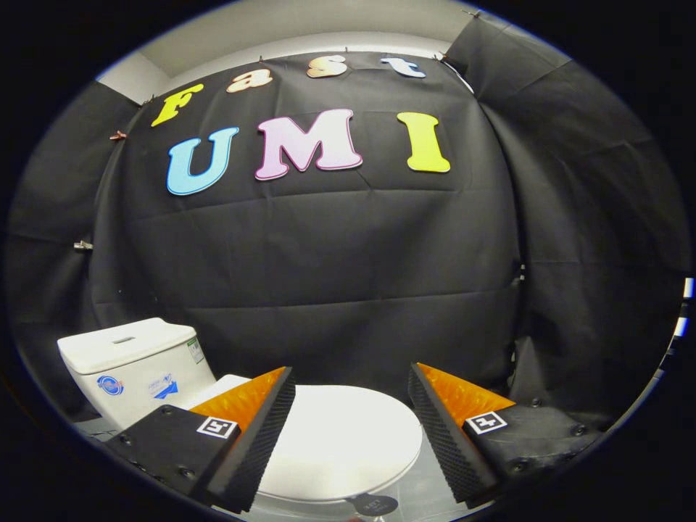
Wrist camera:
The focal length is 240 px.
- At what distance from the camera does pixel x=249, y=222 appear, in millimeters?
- approx. 720 millimeters
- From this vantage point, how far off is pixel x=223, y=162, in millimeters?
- approx. 726 millimeters
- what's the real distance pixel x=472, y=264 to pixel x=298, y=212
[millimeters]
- approx. 606 millimeters
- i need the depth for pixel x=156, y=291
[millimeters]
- approx. 678 millimeters
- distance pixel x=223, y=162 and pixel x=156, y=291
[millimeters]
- approx. 611 millimeters
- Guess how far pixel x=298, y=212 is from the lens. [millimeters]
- approx. 726 millimeters
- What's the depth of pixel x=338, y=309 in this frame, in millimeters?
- approx. 707 millimeters
